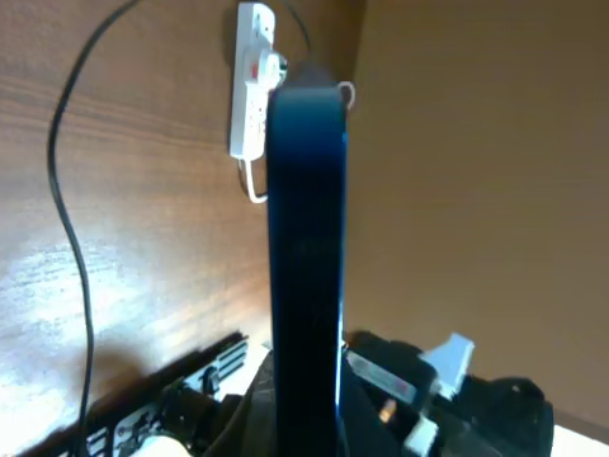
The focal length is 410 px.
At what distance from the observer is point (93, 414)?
46.9 cm

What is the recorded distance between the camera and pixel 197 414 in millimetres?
528

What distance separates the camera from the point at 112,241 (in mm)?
442

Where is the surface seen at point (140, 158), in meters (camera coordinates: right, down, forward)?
(-0.178, -0.077, 0.450)

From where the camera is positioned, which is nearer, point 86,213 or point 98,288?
point 86,213

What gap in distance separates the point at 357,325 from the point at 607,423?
1.791 feet

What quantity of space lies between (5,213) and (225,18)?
0.346 m

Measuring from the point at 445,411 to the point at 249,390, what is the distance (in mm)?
143

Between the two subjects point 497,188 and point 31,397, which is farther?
point 497,188

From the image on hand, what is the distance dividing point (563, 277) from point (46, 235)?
88.9cm

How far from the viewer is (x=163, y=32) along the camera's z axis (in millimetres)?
440

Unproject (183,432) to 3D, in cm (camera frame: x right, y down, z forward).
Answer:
(-15.4, 25.9, 52.3)

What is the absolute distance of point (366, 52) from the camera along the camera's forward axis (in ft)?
3.156

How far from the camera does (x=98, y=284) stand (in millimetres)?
437

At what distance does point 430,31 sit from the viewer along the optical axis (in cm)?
89.9

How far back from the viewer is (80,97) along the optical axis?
0.374 meters

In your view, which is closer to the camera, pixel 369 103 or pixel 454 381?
pixel 454 381

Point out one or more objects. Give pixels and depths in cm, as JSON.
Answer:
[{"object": "socket", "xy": [249, 79], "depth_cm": 54.1}, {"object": "phone", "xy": [307, 216], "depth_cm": 5.7}]
